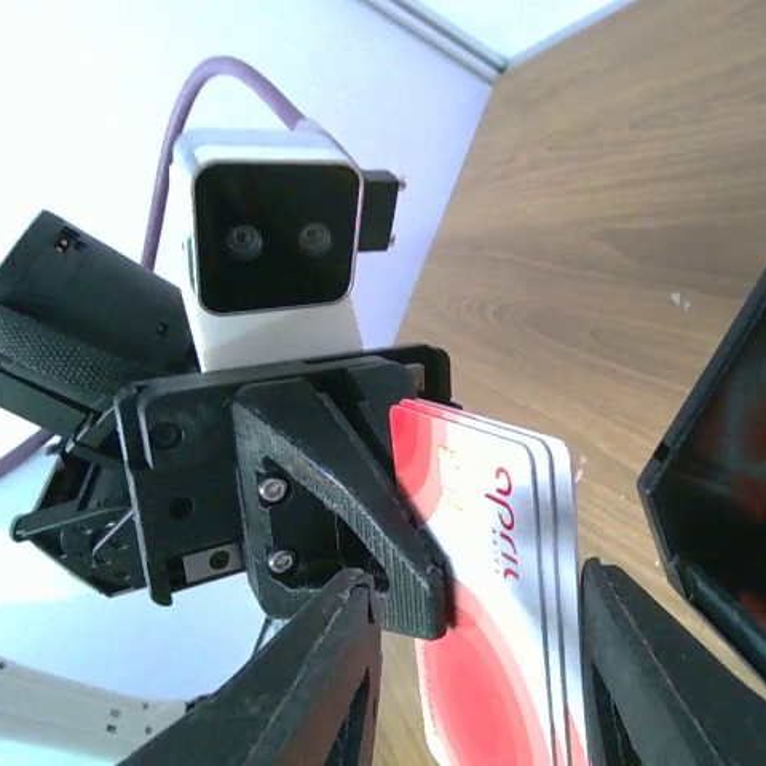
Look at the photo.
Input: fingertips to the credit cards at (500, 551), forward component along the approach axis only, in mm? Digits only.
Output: 15
